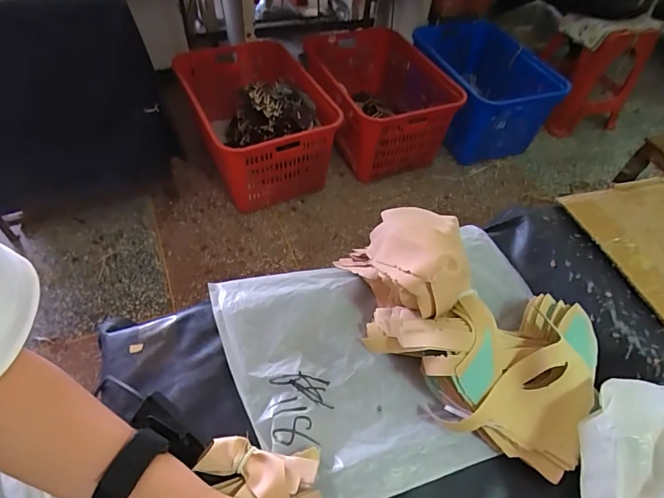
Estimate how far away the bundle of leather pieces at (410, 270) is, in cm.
49.6
